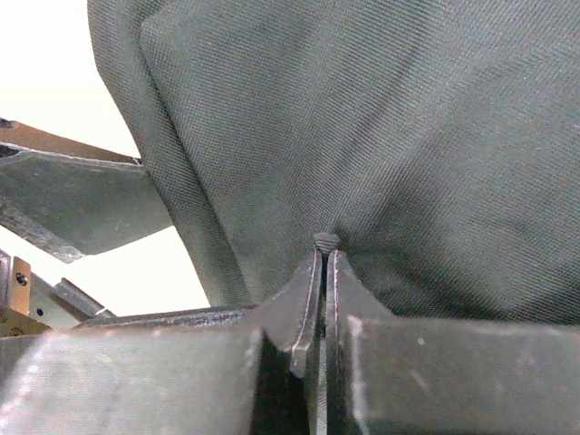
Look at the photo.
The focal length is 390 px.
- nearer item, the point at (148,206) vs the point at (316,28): the point at (316,28)
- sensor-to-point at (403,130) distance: 12.8cm
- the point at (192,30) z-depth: 14.3cm
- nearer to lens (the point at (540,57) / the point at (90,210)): the point at (540,57)
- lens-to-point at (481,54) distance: 11.2cm
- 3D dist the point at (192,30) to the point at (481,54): 10.0cm
